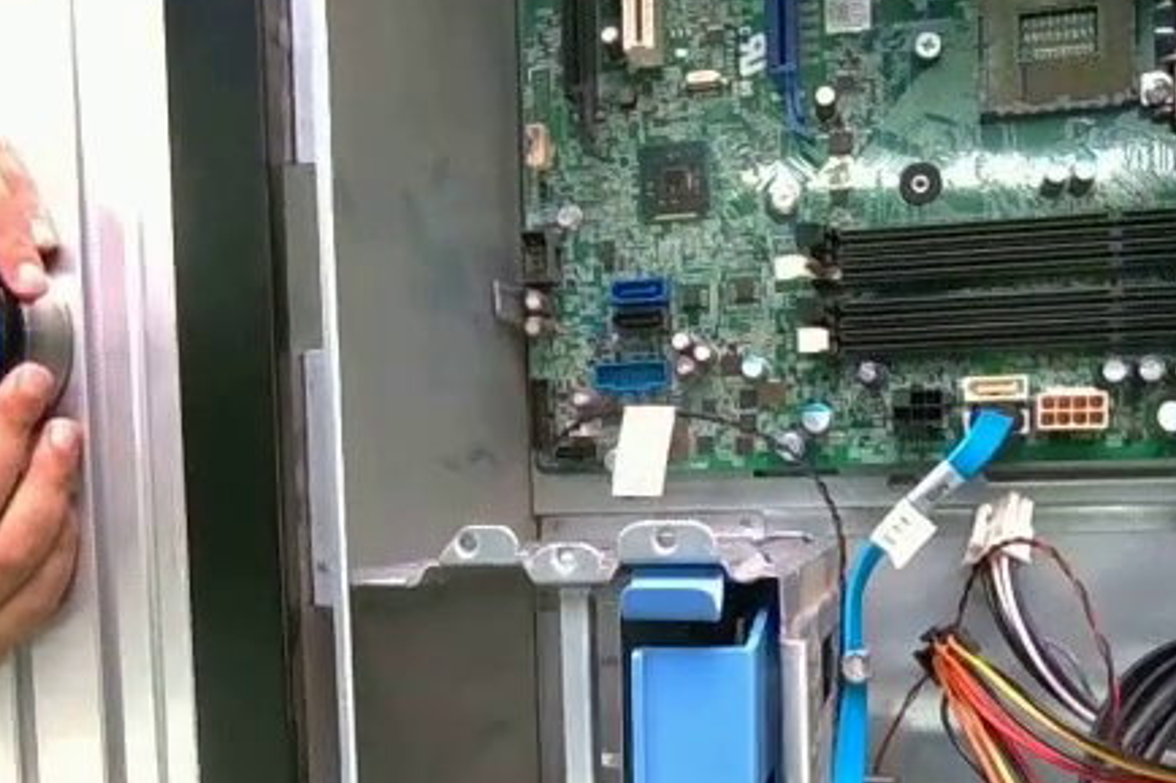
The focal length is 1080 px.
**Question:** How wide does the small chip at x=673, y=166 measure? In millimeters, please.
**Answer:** 20 mm

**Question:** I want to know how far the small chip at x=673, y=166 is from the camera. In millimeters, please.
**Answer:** 319 mm

